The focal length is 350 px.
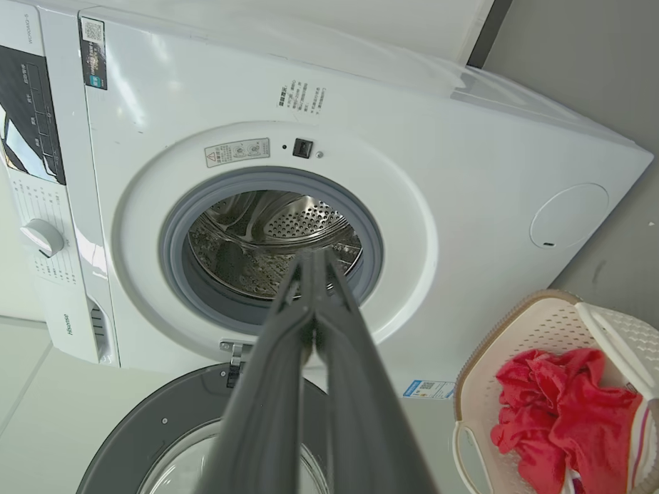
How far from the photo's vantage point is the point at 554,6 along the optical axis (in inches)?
28.60

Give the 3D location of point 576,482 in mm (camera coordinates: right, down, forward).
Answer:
(328, 314, 473)

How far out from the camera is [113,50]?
33.7cm

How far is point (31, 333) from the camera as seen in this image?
1.173 m

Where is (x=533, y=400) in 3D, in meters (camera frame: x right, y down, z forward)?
(0.303, 0.229, 0.537)

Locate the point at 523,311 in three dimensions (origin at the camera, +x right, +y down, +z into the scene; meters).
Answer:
(0.273, 0.091, 0.512)

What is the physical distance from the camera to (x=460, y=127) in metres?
0.422

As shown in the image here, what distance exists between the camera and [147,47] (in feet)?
1.109

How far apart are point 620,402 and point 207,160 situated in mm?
619

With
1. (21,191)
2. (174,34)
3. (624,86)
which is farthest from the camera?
(624,86)

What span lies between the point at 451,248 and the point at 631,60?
421mm

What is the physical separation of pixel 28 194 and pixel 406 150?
50.0 centimetres

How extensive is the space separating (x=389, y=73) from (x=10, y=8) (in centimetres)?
41.0

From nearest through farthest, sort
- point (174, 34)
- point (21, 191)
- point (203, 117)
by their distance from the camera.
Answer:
point (174, 34) → point (203, 117) → point (21, 191)

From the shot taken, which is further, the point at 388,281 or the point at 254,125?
the point at 388,281

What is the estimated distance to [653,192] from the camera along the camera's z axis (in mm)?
504

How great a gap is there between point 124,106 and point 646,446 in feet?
2.372

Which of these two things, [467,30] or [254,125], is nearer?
[254,125]

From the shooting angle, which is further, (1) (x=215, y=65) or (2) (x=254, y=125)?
(2) (x=254, y=125)

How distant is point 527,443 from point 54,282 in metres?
0.749

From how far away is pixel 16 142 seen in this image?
39.7 cm

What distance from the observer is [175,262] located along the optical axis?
1.751 ft

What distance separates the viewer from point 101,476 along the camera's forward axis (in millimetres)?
504
